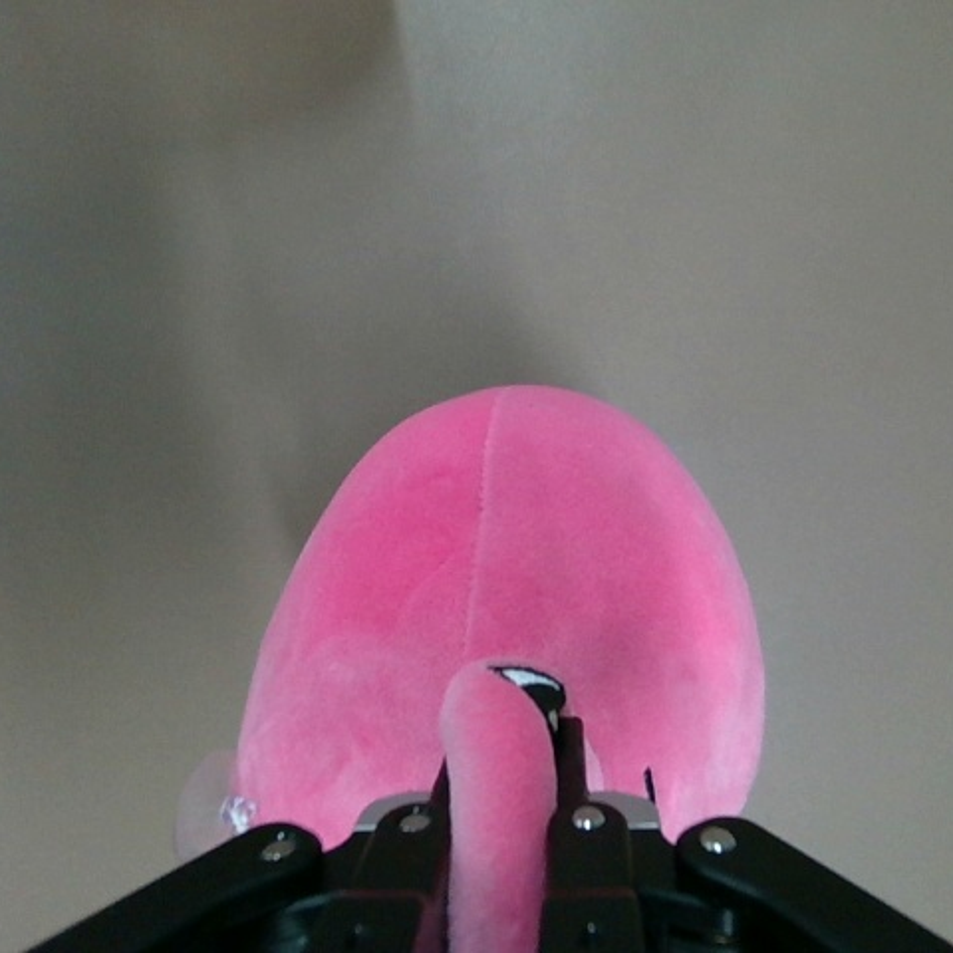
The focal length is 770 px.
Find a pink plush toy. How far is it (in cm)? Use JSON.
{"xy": [519, 527], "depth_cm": 20.8}
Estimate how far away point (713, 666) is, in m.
0.211
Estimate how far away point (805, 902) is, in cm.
9.6
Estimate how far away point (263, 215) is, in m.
0.377
